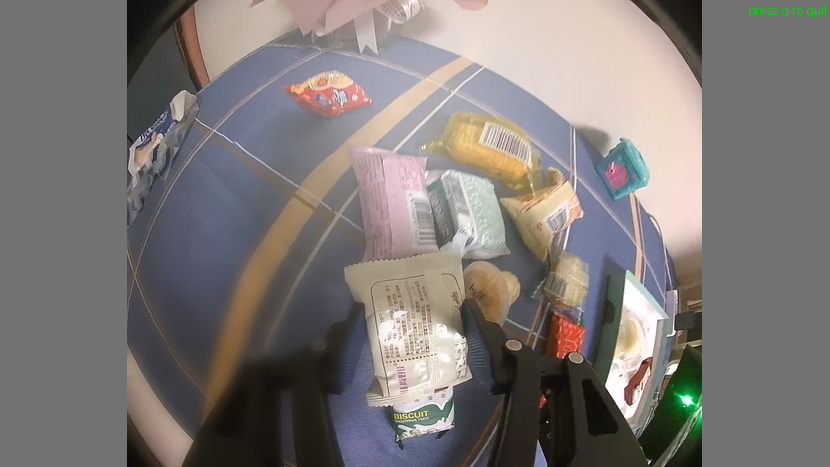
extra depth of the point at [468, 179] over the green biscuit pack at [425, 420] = 5.3 centimetres
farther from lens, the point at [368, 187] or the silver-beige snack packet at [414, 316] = the point at [368, 187]
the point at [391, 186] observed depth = 13.9 centimetres
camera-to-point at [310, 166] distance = 17.1 centimetres
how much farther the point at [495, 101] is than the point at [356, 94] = 6.6 centimetres
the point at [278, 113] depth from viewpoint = 18.3 centimetres
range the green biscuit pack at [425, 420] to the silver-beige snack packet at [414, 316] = 7.6 centimetres
